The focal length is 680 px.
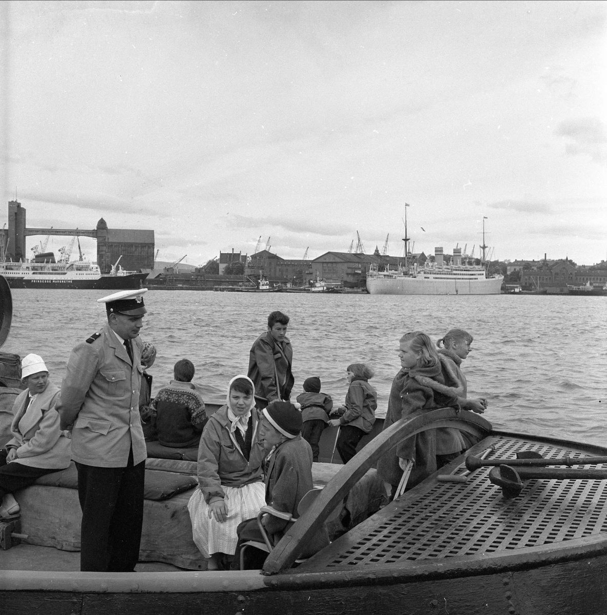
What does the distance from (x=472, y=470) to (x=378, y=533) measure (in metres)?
1.09

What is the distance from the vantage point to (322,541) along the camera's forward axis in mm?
3441

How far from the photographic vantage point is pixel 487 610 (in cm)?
310

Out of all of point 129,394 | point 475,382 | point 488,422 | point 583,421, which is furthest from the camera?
point 475,382

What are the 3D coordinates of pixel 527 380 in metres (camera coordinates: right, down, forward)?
(9.15, 2.98, 27.61)

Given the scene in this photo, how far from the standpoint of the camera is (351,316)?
67.3 meters

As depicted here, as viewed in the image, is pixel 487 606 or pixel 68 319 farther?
pixel 68 319

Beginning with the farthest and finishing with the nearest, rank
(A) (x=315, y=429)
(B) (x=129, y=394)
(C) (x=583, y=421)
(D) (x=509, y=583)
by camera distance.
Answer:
(C) (x=583, y=421), (A) (x=315, y=429), (B) (x=129, y=394), (D) (x=509, y=583)

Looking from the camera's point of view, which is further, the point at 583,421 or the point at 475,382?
the point at 475,382

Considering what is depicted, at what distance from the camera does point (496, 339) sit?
45969 mm

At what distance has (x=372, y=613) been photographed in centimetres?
305

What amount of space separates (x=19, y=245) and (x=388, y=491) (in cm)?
3709

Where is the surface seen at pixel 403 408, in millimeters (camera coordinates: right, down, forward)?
(683, 689, 4621)

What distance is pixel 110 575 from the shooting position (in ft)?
10.4

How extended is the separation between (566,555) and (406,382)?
1757 millimetres

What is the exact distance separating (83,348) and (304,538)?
1.79 m

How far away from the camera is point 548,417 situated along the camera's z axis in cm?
2005

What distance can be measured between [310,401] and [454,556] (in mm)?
4400

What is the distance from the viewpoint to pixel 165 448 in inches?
237

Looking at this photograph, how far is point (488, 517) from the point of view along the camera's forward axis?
3.77 m

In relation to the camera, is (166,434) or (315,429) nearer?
(166,434)

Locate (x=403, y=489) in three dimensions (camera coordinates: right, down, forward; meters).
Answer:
(0.68, 1.24, 4.60)

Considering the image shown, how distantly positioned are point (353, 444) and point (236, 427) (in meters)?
3.32
